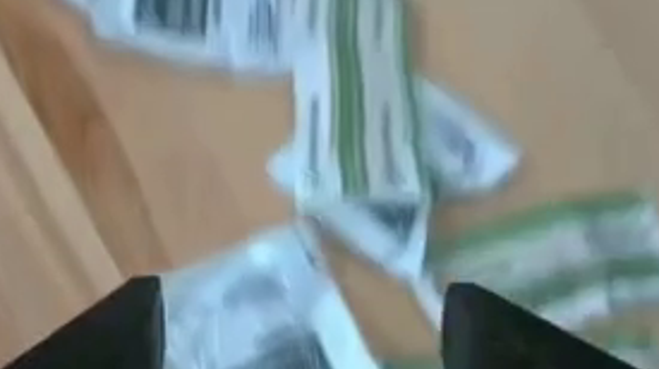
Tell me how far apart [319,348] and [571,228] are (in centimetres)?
8.5

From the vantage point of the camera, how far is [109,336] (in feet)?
0.27

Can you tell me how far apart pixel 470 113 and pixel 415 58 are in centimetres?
2.2

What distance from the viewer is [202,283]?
7.13 inches

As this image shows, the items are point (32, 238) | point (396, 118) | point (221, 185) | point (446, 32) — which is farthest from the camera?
point (446, 32)

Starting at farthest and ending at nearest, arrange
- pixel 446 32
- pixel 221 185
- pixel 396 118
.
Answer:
1. pixel 446 32
2. pixel 396 118
3. pixel 221 185

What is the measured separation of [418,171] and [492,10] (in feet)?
0.22

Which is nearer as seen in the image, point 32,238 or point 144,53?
point 32,238

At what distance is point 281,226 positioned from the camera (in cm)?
19.4

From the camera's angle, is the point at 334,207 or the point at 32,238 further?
the point at 334,207

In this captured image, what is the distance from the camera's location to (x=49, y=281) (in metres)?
0.17

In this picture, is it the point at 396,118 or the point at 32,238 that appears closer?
the point at 32,238

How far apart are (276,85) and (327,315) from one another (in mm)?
63

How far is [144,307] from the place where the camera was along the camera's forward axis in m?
0.09

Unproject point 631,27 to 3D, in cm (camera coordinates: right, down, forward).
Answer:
(9.8, -5.2, 26.6)

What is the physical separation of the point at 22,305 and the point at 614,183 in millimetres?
170

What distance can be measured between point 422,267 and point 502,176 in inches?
1.53

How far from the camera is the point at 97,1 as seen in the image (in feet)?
0.65

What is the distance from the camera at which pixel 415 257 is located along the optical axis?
20.2 cm

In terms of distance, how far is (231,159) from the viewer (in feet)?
0.65

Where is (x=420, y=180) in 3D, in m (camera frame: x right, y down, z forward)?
(0.024, -0.001, 0.211)

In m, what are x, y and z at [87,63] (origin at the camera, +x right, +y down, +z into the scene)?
(-0.062, -0.031, 0.193)

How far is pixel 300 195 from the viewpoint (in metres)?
0.20
